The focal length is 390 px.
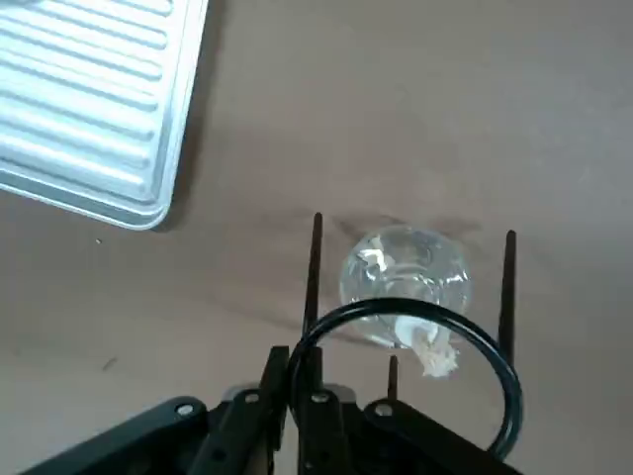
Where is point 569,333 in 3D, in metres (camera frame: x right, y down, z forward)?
(0.180, 0.065, 0.272)

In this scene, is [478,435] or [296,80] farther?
[478,435]

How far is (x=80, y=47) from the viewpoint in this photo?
25.5 cm

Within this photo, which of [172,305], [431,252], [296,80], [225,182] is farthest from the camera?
[172,305]

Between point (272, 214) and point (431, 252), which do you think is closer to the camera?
point (431, 252)

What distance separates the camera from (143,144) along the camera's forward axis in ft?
0.879

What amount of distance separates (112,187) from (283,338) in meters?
0.170

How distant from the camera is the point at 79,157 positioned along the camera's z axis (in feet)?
0.905

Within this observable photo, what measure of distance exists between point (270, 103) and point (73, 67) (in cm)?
13.8

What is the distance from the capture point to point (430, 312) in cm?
12.9

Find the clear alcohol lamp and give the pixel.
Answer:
(406, 281)

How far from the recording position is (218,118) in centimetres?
26.0

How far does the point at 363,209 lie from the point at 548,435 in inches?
9.05

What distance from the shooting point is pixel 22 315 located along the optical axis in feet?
1.057

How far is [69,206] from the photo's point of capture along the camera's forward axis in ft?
0.902

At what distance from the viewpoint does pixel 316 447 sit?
81mm

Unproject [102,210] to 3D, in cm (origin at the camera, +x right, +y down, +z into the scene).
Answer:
(-15.7, -2.4, 27.7)

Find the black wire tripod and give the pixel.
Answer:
[406, 366]

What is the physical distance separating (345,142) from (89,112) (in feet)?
0.592
